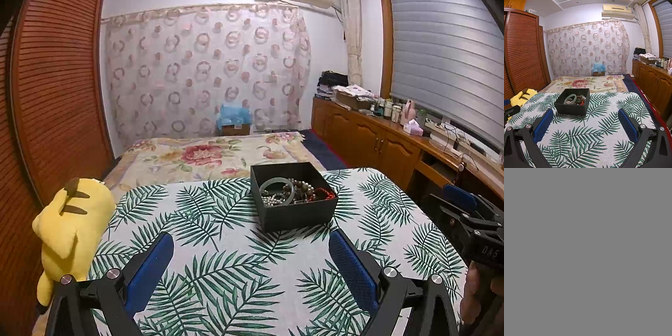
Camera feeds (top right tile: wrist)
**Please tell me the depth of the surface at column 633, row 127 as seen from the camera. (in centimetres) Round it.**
Around 6 centimetres.

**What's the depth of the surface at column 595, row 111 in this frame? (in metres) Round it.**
Around 0.32 metres.

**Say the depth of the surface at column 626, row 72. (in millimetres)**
Around 2078 millimetres.

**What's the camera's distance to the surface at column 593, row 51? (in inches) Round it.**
Around 80 inches.

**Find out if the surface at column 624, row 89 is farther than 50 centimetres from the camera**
Yep.

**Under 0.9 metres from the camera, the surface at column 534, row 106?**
Yep.

